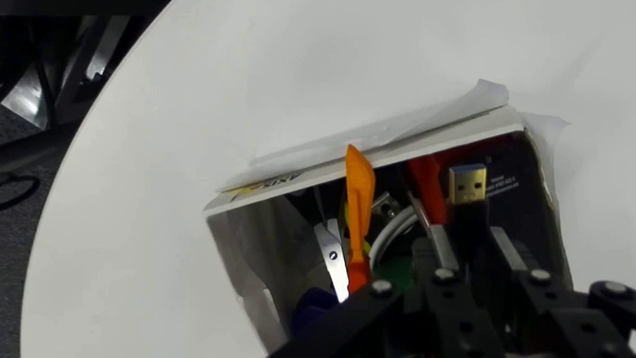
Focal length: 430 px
Depth reading at the black USB plug at (x=467, y=188)?
A) 8.6 cm
B) 4.7 cm
C) 15.8 cm
C
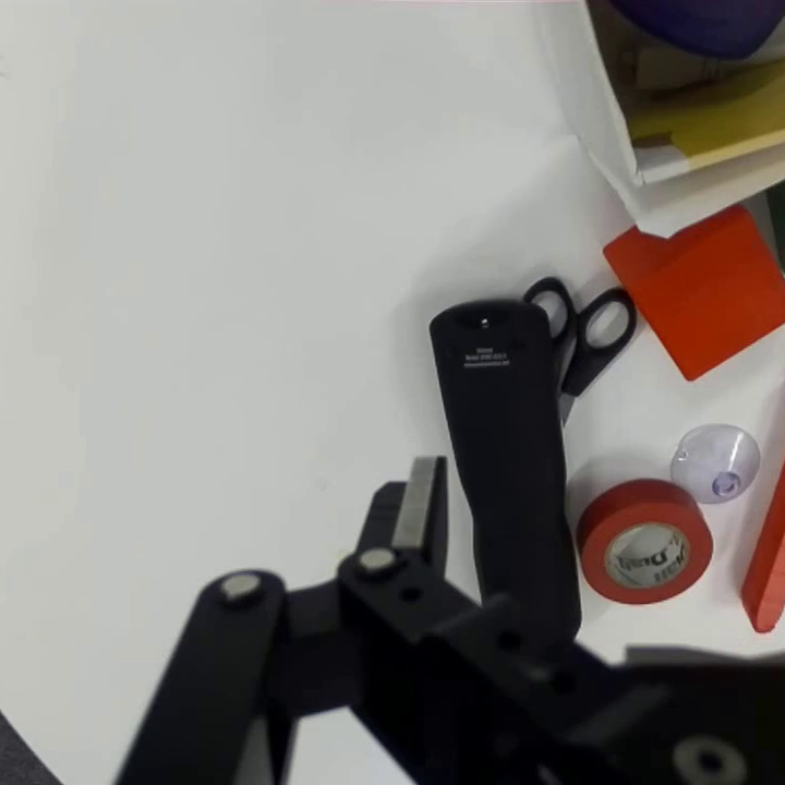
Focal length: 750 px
Depth reading at the red block at (x=709, y=290)?
A) 15.8 cm
B) 27.4 cm
B
